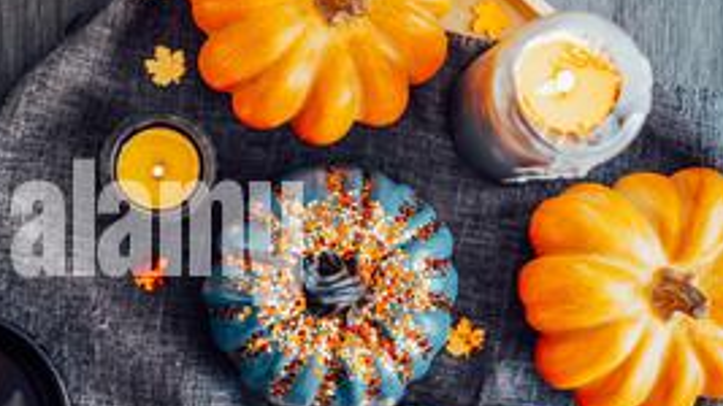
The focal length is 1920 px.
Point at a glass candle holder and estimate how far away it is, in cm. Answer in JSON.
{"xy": [551, 101], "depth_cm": 92.3}
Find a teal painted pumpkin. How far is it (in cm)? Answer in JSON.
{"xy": [334, 290], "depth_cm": 90.8}
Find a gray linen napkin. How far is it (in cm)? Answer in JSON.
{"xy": [415, 155], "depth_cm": 98.0}
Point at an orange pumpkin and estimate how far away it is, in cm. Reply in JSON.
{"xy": [318, 12], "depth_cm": 91.2}
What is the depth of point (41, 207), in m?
0.982
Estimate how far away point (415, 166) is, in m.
0.980
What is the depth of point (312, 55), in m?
0.922
